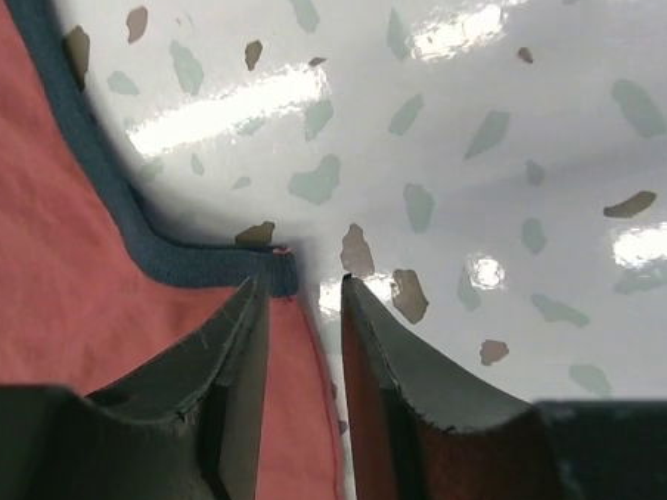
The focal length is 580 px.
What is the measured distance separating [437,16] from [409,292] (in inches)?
3.60

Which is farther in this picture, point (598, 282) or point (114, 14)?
point (114, 14)

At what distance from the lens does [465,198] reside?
0.188 metres

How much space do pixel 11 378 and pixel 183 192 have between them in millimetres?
156

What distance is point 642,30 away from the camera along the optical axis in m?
0.158

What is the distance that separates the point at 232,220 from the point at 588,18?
135mm

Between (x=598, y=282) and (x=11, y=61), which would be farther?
(x=11, y=61)

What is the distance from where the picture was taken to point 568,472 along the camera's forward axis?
3.2 centimetres

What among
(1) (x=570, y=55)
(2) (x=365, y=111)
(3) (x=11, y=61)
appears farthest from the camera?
(3) (x=11, y=61)

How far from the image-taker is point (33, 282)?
0.868 ft

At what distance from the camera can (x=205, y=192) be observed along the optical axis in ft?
0.719

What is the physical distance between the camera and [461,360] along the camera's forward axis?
208 mm

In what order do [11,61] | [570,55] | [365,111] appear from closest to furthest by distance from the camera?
[570,55]
[365,111]
[11,61]

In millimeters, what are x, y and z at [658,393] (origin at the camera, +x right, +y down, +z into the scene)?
(103, 45, 190)

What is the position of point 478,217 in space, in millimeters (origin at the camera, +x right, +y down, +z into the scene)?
(47, -11, 189)

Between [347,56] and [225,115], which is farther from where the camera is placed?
[225,115]

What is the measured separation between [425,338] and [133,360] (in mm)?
133

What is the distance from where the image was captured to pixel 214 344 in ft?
0.317

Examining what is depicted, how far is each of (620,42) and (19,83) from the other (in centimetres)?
22.1

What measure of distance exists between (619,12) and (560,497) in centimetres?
16.3

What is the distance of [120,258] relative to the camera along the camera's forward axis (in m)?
0.243

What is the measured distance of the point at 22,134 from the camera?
0.782 feet

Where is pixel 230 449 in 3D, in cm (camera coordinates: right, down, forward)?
(-1.5, 2.8, 8.4)
